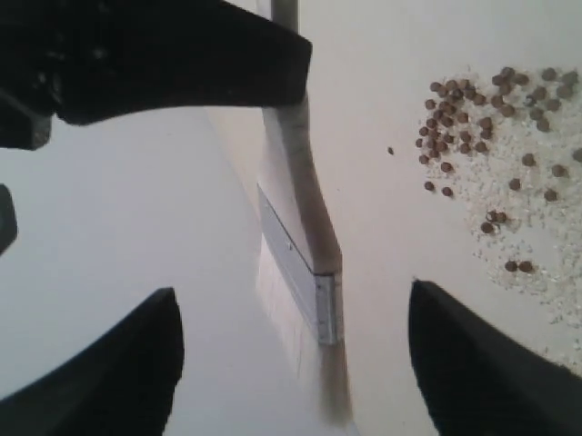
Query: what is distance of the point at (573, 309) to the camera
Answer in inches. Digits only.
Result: 11.4
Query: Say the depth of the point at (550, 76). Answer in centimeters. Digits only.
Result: 26.6
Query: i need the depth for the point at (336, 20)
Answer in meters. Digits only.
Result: 0.419
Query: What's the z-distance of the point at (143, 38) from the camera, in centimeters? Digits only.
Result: 9.5
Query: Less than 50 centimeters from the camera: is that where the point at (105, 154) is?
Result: No
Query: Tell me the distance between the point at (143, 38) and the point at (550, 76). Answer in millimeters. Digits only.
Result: 254
